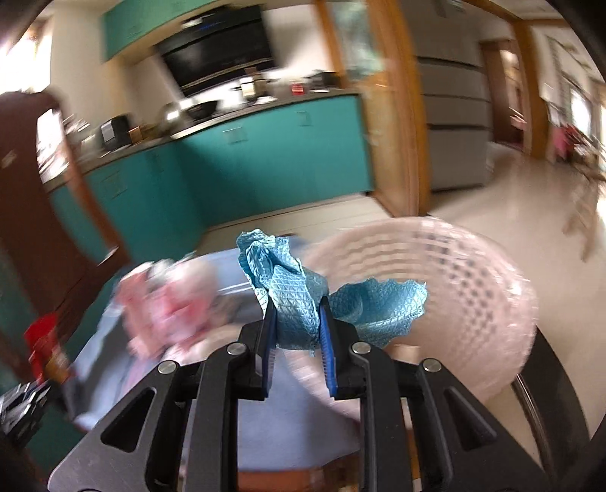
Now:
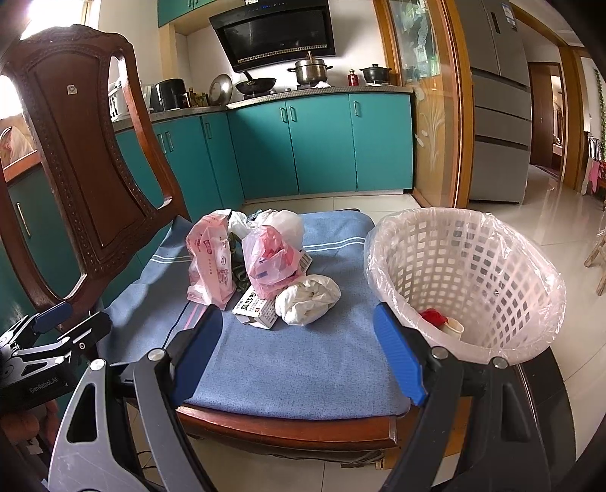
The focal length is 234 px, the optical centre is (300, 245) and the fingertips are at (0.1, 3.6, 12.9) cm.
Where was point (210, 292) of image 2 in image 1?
[145, 345]
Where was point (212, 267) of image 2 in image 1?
[142, 322]
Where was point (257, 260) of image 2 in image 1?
[164, 318]
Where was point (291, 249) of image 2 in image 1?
[199, 302]
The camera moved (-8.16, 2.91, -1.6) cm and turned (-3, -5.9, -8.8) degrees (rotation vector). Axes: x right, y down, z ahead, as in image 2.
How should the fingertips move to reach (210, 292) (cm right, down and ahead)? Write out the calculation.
Match in image 1: (145, 345)
Lens distortion: too large to triangulate
Depth by eye ≈ 27.9 cm
Right of the camera ≈ -11.5 cm
Down from the camera ≈ 5.9 cm
Offset = (right, down, depth) − fingertips = (-11.5, 5.9, 27.9) − (0.1, 3.6, 12.9) = (-11.6, 2.3, 15.0) cm
Between the fingers? no
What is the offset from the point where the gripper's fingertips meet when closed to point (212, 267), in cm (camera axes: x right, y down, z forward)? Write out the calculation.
Match in image 1: (142, 322)
Lens distortion: too large to triangulate
Depth by eye ≈ 29.4 cm
Right of the camera ≈ -11.6 cm
Down from the camera ≈ 2.9 cm
Offset = (right, down, depth) − fingertips = (-11.6, 2.9, 29.4) − (0.1, 3.6, 12.9) = (-11.7, -0.7, 16.5) cm
Between the fingers? no
